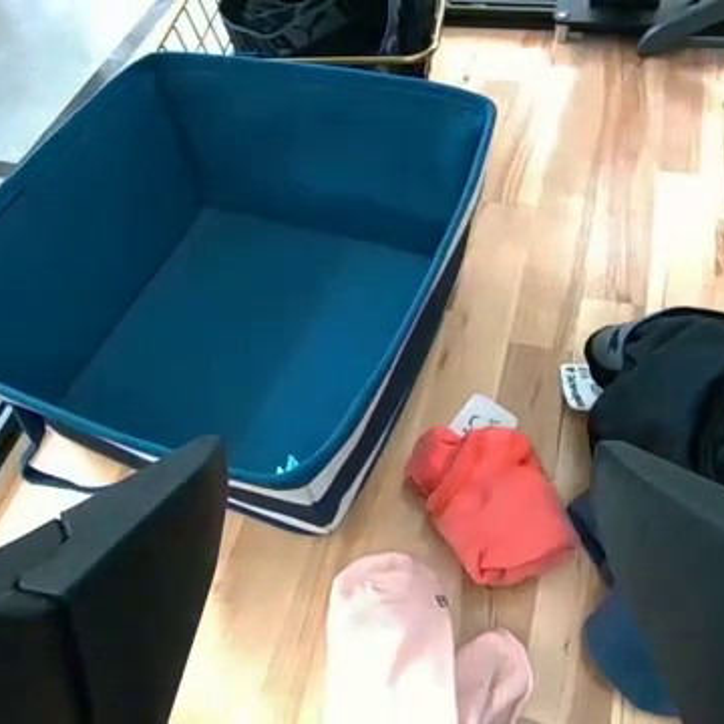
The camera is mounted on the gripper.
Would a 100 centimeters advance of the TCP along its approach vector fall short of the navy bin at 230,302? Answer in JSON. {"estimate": false}
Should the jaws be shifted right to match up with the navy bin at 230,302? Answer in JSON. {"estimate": false}
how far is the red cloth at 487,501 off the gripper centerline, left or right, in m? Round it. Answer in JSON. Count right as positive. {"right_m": 0.06}
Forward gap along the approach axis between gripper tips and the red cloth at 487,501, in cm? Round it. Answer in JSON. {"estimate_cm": 22}
